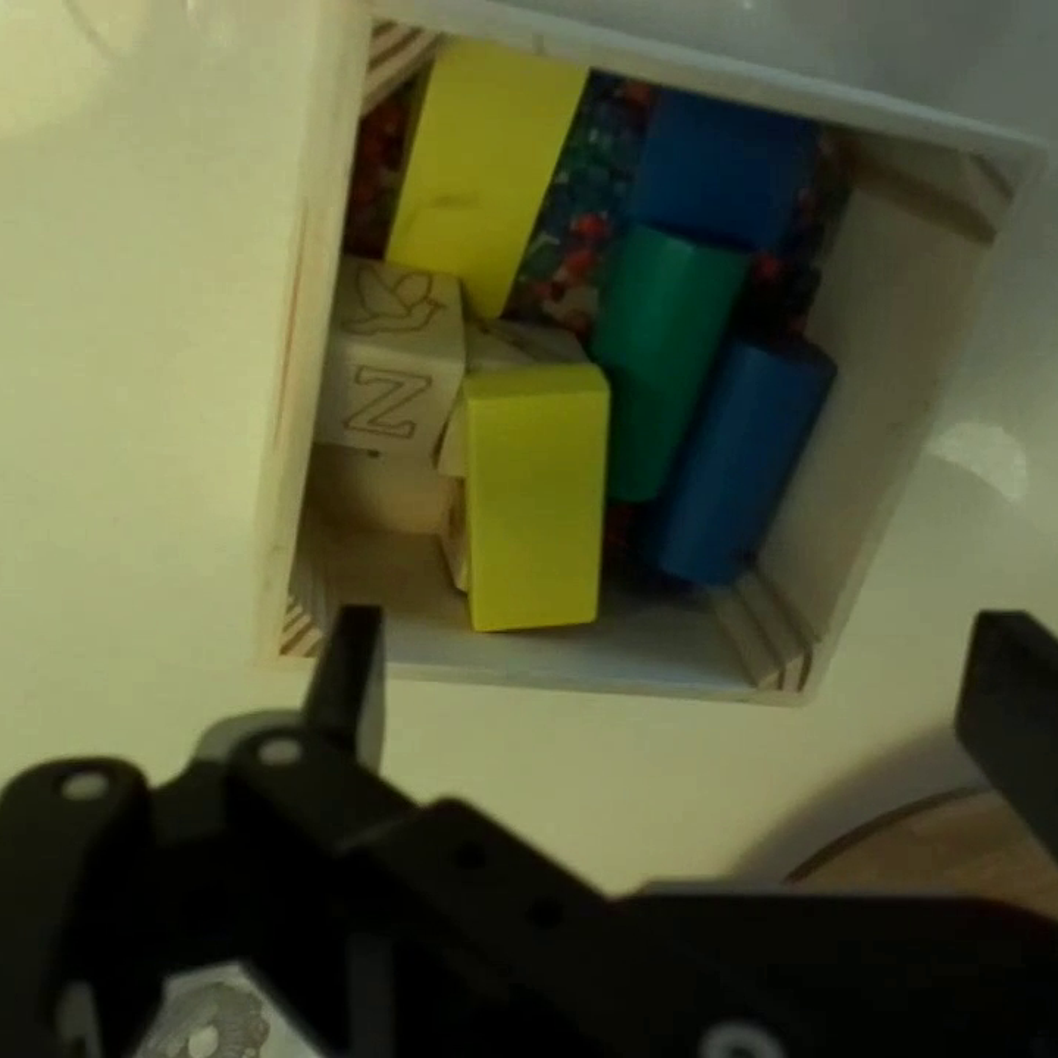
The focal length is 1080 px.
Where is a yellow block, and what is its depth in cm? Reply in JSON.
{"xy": [503, 93], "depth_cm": 21.1}
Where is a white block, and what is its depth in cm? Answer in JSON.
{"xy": [398, 350], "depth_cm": 21.8}
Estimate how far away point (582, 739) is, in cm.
33.1
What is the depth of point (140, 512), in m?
0.267
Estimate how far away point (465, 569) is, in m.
0.246
